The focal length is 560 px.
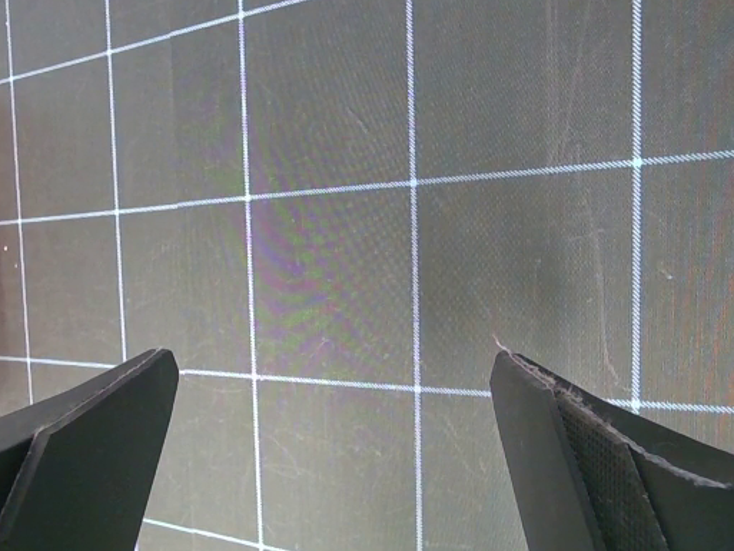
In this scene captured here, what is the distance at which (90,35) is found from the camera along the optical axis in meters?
0.38

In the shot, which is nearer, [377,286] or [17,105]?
[377,286]

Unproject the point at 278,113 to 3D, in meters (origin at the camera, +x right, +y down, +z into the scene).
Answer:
(-0.052, -0.094, 0.326)

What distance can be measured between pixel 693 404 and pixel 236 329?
9.61 inches

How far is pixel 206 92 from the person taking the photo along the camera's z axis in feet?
1.14

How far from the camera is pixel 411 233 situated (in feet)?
0.97

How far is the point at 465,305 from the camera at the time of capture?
0.29 metres

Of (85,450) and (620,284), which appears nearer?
(85,450)

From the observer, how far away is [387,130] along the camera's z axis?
11.83 inches

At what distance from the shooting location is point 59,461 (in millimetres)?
86

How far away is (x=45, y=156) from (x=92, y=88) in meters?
0.07

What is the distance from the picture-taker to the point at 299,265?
12.77 inches

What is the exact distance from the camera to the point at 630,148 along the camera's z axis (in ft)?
0.84

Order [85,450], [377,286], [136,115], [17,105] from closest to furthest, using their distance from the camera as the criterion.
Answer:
[85,450], [377,286], [136,115], [17,105]

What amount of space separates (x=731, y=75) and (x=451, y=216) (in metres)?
0.13

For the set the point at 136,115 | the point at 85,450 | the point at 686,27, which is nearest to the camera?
the point at 85,450

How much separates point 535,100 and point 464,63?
41 millimetres

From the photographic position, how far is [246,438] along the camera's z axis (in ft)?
1.13

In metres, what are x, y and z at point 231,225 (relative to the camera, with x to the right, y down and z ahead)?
(-0.084, -0.031, 0.342)

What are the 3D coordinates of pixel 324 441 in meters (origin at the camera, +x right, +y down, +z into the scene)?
(-0.025, 0.097, 0.322)

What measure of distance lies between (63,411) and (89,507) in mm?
19

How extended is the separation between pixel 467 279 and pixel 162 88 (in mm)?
233
